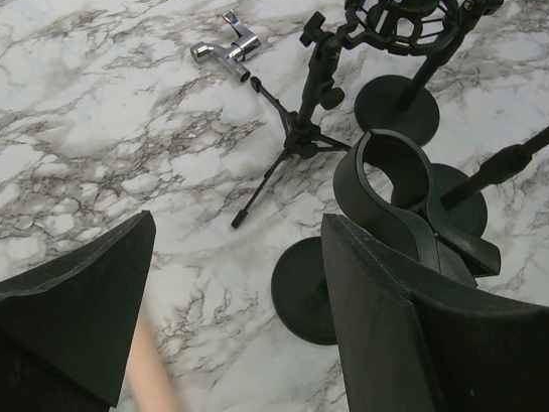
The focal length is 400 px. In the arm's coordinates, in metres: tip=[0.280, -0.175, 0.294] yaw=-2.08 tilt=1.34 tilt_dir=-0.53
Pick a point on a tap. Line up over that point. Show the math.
Tap: pixel (247, 46)
Going straight down, the gripper lands at: (227, 317)
Offset right in the image ≈ 0.014 m
Offset up in the image ≈ 0.330 m
Image right, in the arm's axes = (cos(yaw), sin(yaw)) = (cos(-2.08), sin(-2.08)) = (-0.487, -0.873)
Image up, in the arm's axes = (-sin(yaw), cos(yaw)) = (0.873, -0.487)
Move = offset right × image right + offset up × image up = 0.014 × (-0.487, -0.873) + 0.330 × (0.873, -0.487) = (0.281, -0.173) m
Goal = tip + move = (0.280, -0.175) + (0.281, -0.173) = (0.561, -0.348) m
Distance to move = √(0.281² + (-0.173)²) = 0.330 m
Lined up before the move (within 0.02 m)? 0.330 ≥ 0.02, so no
